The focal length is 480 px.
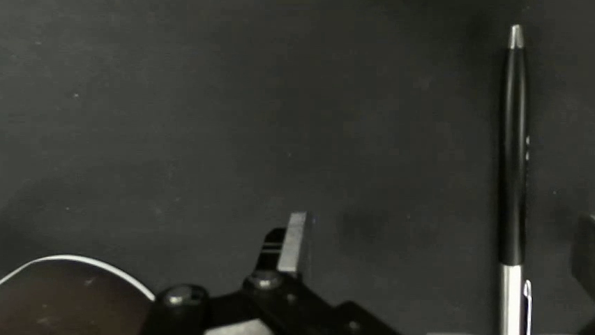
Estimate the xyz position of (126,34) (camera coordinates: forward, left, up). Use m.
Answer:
(0.168, 0.057, 0.045)

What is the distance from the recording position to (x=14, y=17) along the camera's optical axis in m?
0.175

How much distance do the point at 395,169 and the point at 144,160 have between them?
0.092 meters

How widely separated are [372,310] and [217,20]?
4.66 inches

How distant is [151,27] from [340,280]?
11.1cm

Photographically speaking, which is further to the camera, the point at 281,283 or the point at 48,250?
the point at 48,250

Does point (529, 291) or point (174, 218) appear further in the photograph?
point (174, 218)

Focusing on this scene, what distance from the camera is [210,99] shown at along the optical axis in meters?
0.169

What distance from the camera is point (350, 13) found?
5.84 inches

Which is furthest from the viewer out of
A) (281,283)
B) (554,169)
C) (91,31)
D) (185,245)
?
(185,245)

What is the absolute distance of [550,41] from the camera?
13.7 cm

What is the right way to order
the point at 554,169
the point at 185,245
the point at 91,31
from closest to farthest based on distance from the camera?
the point at 554,169, the point at 91,31, the point at 185,245

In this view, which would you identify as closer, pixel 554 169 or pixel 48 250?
pixel 554 169

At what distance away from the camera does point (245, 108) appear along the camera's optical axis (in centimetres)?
16.7

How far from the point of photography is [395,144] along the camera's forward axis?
0.158 meters

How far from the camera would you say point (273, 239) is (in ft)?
0.465

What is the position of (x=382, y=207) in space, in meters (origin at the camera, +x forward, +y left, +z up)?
(0.167, -0.030, -0.014)

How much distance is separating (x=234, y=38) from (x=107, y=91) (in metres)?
0.052

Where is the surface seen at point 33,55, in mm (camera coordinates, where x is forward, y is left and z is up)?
(179, 92, 39)

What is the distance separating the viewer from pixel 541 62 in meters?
0.139

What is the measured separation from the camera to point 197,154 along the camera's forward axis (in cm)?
17.7

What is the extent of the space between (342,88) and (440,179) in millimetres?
45

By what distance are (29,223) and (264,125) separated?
0.109m
